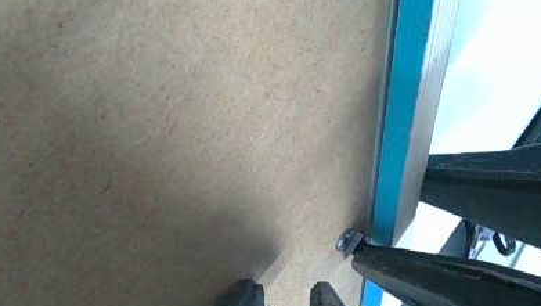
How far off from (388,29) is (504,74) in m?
0.156

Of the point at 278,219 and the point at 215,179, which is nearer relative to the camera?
the point at 215,179

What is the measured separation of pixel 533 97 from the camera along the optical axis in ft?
1.176

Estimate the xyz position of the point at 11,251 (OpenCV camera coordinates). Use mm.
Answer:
(-36, 14, 85)

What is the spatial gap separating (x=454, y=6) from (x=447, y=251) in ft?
0.879

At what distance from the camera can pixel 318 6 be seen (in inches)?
4.62

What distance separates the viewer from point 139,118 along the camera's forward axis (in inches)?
3.67

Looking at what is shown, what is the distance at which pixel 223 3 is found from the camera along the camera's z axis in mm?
97

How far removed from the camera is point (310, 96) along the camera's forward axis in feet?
0.425

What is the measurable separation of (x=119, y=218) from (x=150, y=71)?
25 millimetres

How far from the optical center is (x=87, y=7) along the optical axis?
7.8cm

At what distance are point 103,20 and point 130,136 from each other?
2.0cm

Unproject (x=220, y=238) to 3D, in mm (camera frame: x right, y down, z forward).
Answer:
(-10, 18, 127)

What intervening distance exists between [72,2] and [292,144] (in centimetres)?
6.7

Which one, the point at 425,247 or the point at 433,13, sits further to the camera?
the point at 425,247

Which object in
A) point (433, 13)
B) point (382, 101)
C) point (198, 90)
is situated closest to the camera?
point (198, 90)

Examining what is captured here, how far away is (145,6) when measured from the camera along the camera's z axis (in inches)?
3.35

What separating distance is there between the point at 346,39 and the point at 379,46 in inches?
0.70

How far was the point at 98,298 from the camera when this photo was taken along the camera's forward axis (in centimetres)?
10.5

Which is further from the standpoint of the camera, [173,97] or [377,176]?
[377,176]

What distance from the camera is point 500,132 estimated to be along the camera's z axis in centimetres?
32.9

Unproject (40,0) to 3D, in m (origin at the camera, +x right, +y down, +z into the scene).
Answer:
(-0.026, -0.017, 0.072)

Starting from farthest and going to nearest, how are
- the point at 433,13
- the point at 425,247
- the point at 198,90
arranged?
the point at 425,247, the point at 433,13, the point at 198,90
